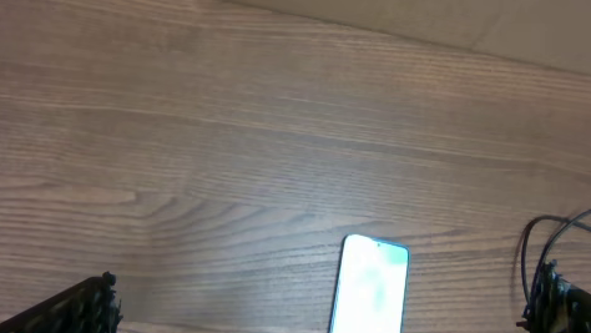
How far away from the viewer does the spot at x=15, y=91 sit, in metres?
0.431 metres

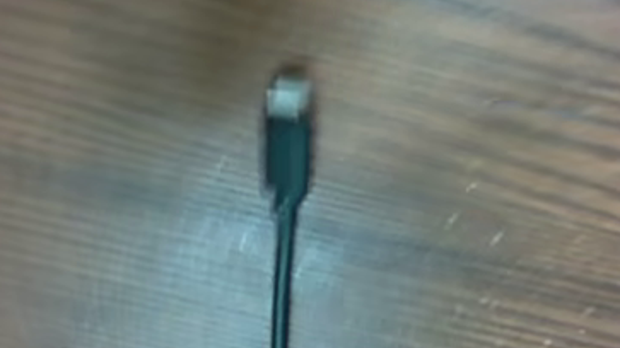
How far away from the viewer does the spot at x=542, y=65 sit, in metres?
0.124 metres

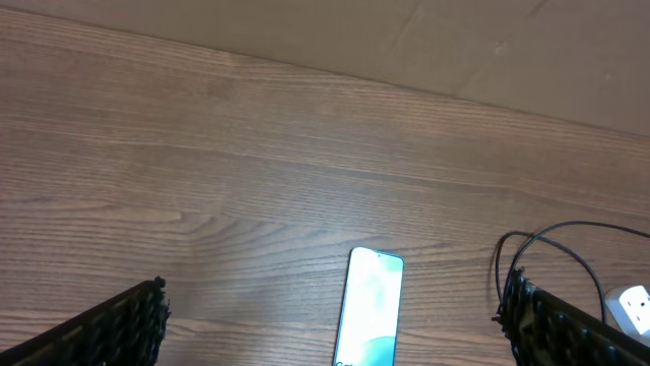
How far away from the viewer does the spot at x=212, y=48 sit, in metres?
0.497 metres

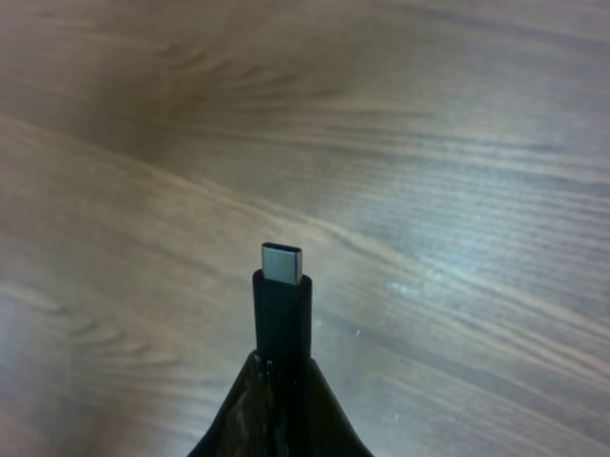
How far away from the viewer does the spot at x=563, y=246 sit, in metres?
0.330 metres

